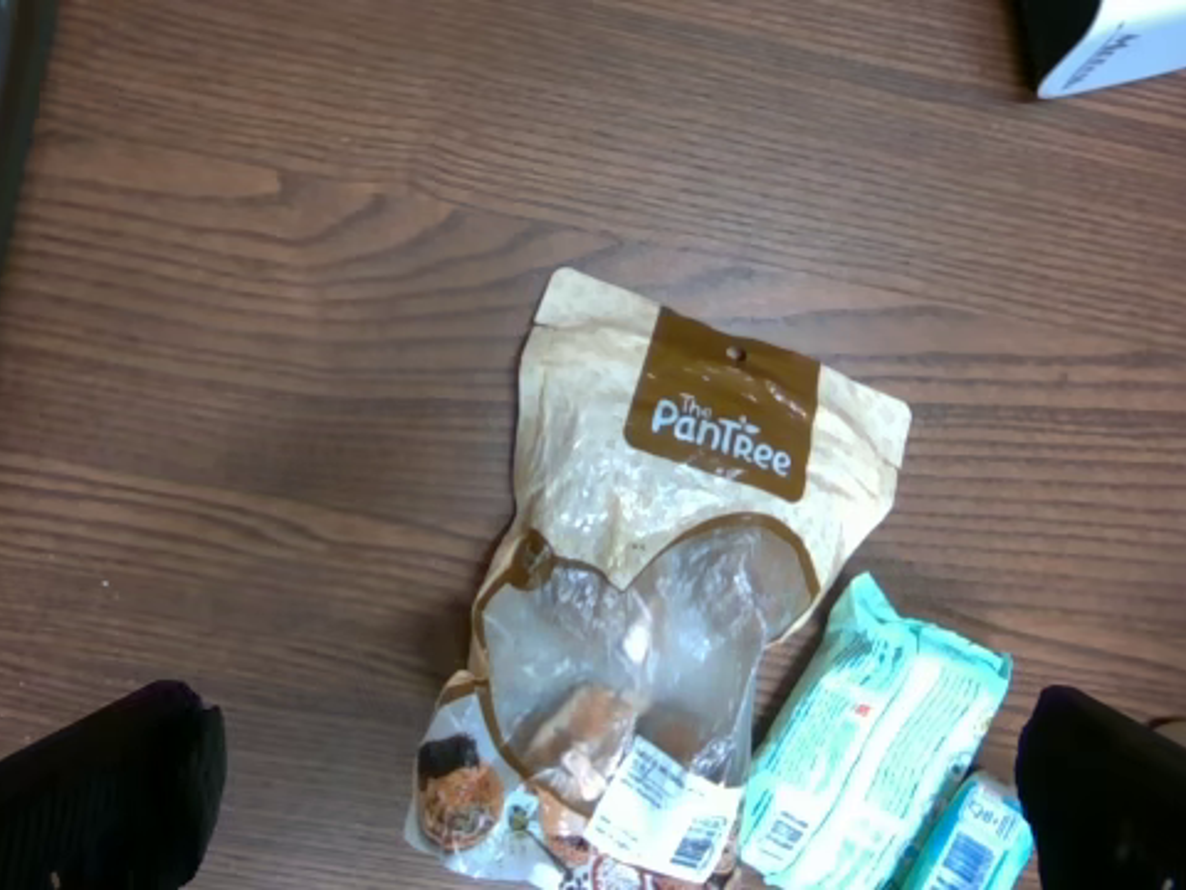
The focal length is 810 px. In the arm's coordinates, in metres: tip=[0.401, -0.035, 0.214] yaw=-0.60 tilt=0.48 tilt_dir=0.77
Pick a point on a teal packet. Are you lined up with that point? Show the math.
Teal packet: at (880, 725)
Going straight down, the gripper lands at: (536, 546)
Offset right in the image: about 0.130 m
Offset up in the image: about -0.068 m
Image right, in the arm's axes = (cos(yaw), sin(yaw)) = (cos(-0.60), sin(-0.60)) = (0.825, -0.565)
Image up, in the arm's axes = (-sin(yaw), cos(yaw)) = (0.565, 0.825)
Move = offset right * image right + offset up * image up = 0.130 * (0.825, -0.565) + (-0.068) * (0.565, 0.825) = (0.069, -0.130) m
Goal = tip + move = (0.401, -0.035) + (0.069, -0.130) = (0.470, -0.165) m
Distance to move = sqrt(0.069^2 + (-0.130)^2) = 0.147 m
Lined up (within 0.02 m)? 0.147 >= 0.02, so no
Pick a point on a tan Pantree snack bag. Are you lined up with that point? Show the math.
Tan Pantree snack bag: at (710, 453)
Going straight down, the gripper lands at: (536, 546)
Offset right in the image: about 0.060 m
Offset up in the image: about 0.034 m
Image right, in the arm's axes = (cos(yaw), sin(yaw)) = (cos(-0.60), sin(-0.60)) = (0.825, -0.565)
Image up, in the arm's axes = (-sin(yaw), cos(yaw)) = (0.565, 0.825)
Move = offset right * image right + offset up * image up = 0.060 * (0.825, -0.565) + 0.034 * (0.565, 0.825) = (0.069, -0.006) m
Goal = tip + move = (0.401, -0.035) + (0.069, -0.006) = (0.470, -0.041) m
Distance to move = sqrt(0.069^2 + (-0.006)^2) = 0.069 m
Lined up (within 0.02 m)? 0.069 >= 0.02, so no
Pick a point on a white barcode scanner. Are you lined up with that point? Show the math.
White barcode scanner: at (1100, 40)
Going straight down, the gripper lands at: (536, 546)
Offset right in the image: about 0.199 m
Offset up in the image: about 0.185 m
Image right, in the arm's axes = (cos(yaw), sin(yaw)) = (cos(-0.60), sin(-0.60)) = (0.825, -0.565)
Image up, in the arm's axes = (-sin(yaw), cos(yaw)) = (0.565, 0.825)
Move = offset right * image right + offset up * image up = 0.199 * (0.825, -0.565) + 0.185 * (0.565, 0.825) = (0.269, 0.040) m
Goal = tip + move = (0.401, -0.035) + (0.269, 0.040) = (0.670, 0.005) m
Distance to move = sqrt(0.269^2 + 0.040^2) = 0.272 m
Lined up (within 0.02 m)? 0.272 >= 0.02, so no
